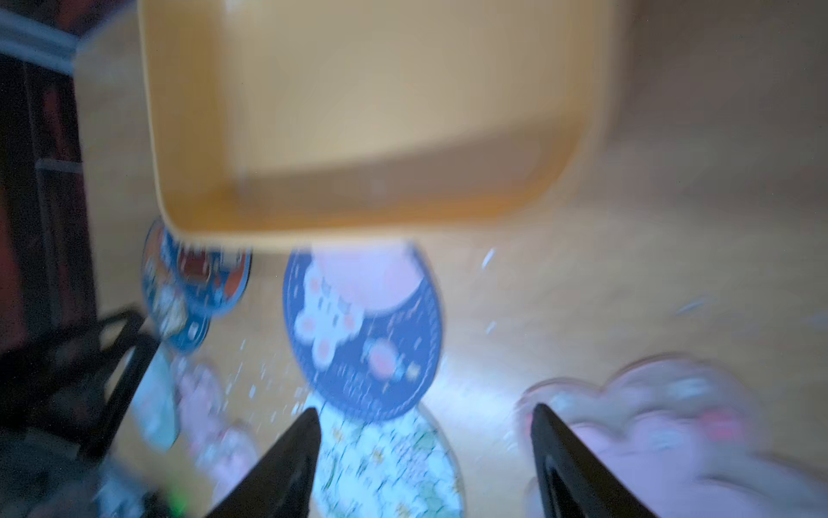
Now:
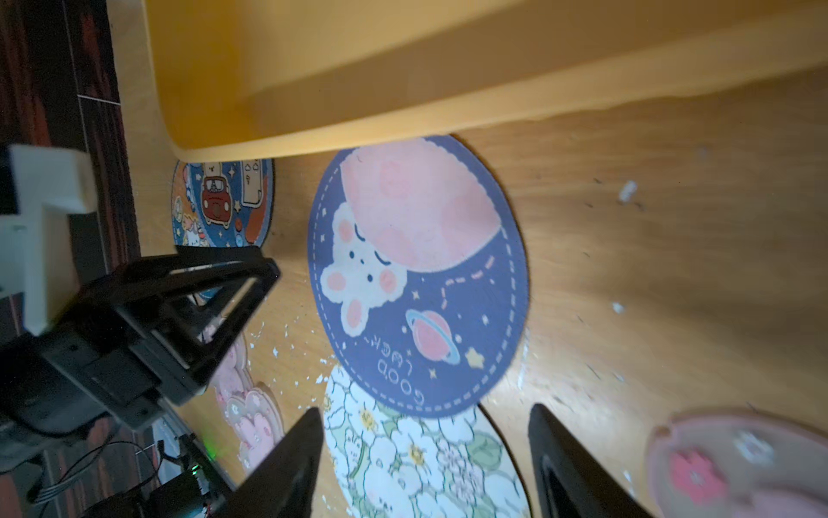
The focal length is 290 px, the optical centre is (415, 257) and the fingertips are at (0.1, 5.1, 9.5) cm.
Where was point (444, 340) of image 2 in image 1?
[393, 359]
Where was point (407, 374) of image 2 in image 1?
[368, 389]
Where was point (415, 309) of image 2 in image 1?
[371, 338]
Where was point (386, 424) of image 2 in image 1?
[354, 433]
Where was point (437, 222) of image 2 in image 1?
[383, 275]
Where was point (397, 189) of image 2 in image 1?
[354, 252]
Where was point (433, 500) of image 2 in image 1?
[392, 489]
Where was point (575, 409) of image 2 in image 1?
[476, 395]
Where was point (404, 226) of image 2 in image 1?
[360, 278]
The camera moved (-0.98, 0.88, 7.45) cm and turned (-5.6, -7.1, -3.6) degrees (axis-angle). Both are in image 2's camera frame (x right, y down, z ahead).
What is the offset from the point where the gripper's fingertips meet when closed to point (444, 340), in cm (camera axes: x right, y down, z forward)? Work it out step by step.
Same point in image 1: (393, 359)
Lens distortion: small
Without the rotation = (393, 359) rotated by (5.6, 7.1, 3.6) degrees = (424, 327)
Disparity in x = 424 - 444 = -20 px
Pixels from centre = 424 - 415 = 9 px
Depth = (focal length × move right - pixels from centre × move ahead) / disparity = (290 × (-0.98) - 9 × 7.45) / (-20) = (-284.2 - 67.05) / (-20) = -351.25 / (-20) = 17.6 cm
Right of the camera ≈ 1.8 cm
Down from the camera ≈ 4.7 cm
Offset = (right, down, depth) - fingertips = (1.8, 4.7, 17.6) - (0.1, 5.1, 9.5) = (1.7, -0.4, 8.1) cm
Would closing now pinch that exact spot? no
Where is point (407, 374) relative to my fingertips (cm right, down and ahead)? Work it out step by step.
Same point in image 1: (368, 389)
Lens distortion: small, but non-square pixels can throw off triangulation
Depth by eye ≈ 19.5 cm
Right of the camera ≈ -0.5 cm
Down from the camera ≈ 7.3 cm
Offset = (right, down, depth) - fingertips = (-0.5, 7.3, 19.5) - (0.1, 5.1, 9.5) = (-0.6, 2.2, 10.0) cm
Would closing now pinch that exact spot? no
